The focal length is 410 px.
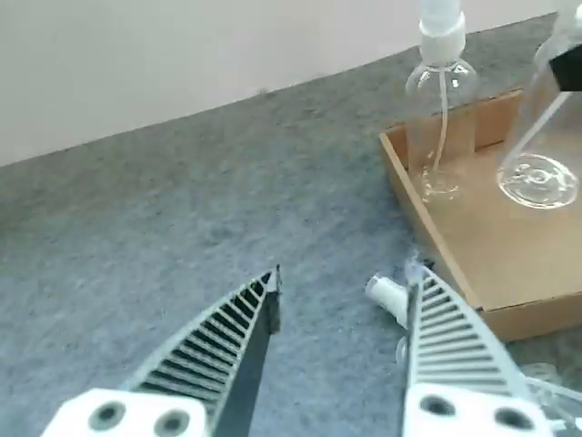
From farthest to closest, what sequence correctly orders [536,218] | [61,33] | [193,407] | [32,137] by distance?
[32,137], [61,33], [536,218], [193,407]

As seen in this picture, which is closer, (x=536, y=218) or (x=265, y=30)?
(x=536, y=218)

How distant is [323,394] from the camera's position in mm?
220

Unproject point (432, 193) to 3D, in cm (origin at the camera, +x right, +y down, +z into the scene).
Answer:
(10.0, -1.7, 29.1)

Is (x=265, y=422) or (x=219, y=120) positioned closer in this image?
(x=265, y=422)

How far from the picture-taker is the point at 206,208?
349 mm

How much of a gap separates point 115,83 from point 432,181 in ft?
1.131

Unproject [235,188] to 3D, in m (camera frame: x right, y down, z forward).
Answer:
(-0.048, -0.025, 0.357)

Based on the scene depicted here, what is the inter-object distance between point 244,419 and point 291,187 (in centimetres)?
25.4

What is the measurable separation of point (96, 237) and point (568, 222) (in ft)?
1.173

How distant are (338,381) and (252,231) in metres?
0.134

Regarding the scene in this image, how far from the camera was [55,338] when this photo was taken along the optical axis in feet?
0.967

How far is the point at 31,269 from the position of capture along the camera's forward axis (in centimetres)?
35.4

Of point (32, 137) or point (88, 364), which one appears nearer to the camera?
point (88, 364)

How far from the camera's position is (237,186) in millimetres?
359

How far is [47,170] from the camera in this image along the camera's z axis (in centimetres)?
46.1

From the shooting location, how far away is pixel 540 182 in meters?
0.256

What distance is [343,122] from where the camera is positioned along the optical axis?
38.4cm

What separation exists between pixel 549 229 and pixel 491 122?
0.294 feet

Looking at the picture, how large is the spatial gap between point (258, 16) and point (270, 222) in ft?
0.718

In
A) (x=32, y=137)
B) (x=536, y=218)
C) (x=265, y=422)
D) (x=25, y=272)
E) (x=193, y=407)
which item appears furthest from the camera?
(x=32, y=137)

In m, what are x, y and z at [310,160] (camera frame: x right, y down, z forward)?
(0.017, -0.049, 0.357)

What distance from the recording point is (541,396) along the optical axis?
0.629 feet
